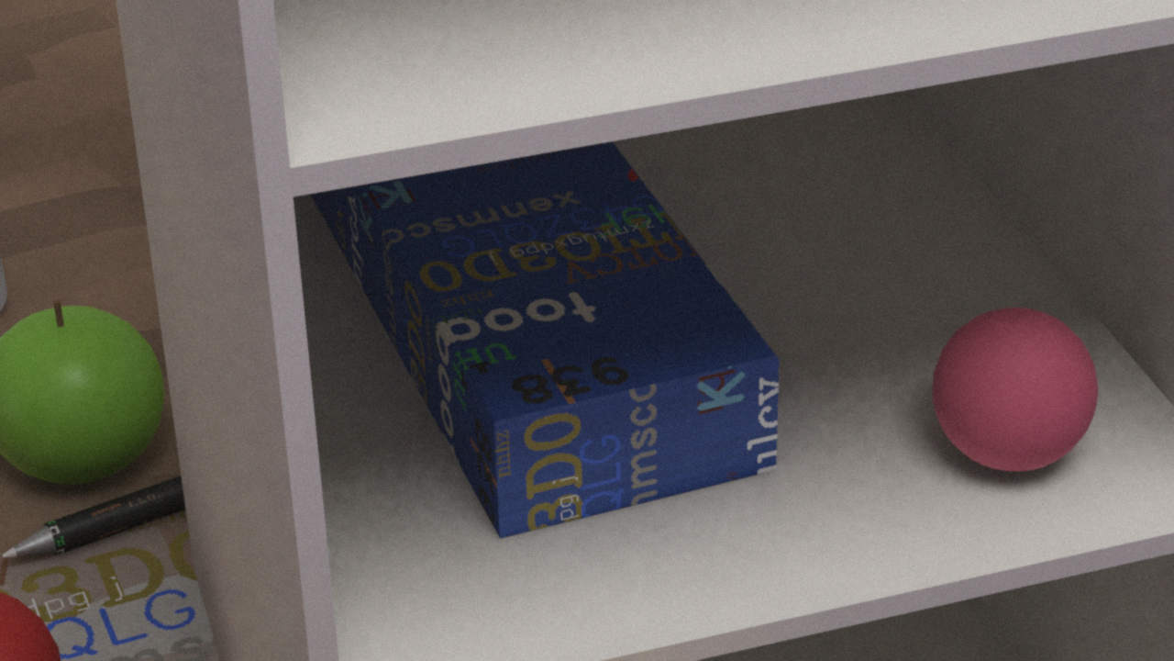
Find the distance between the ball at [1014, 389] and the box at [561, 333]. Round it.
Answer: 5 inches
Tell me how far into the scene the ball at [1014, 389] sits, measured from the camera. Round it.
Answer: 26 inches
Where along the depth axis is pixel [34, 296], counting from the camera? Round it.
Answer: 41 inches
how far away is the marker at [104, 520] from pixel [559, 211]
Round it.
Answer: 11 inches
How far off is pixel [926, 270] from whoever took this picture? Round it.
Answer: 30 inches
